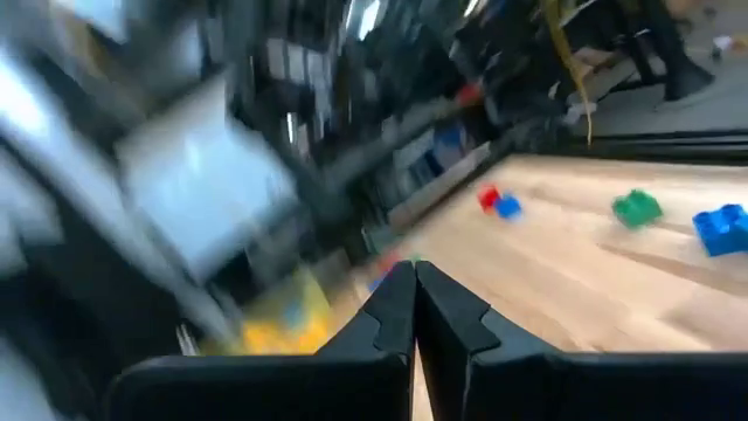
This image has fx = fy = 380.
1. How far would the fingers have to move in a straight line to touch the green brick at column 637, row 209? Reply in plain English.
Close to 35.3 cm.
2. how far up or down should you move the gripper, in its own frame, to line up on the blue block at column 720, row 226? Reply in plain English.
Move the gripper 5.5 cm down.
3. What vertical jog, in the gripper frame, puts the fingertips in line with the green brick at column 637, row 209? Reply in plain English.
Move the gripper 7.1 cm down.
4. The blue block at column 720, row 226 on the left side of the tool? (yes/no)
no
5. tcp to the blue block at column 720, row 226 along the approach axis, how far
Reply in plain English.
The blue block at column 720, row 226 is 17.0 cm ahead.
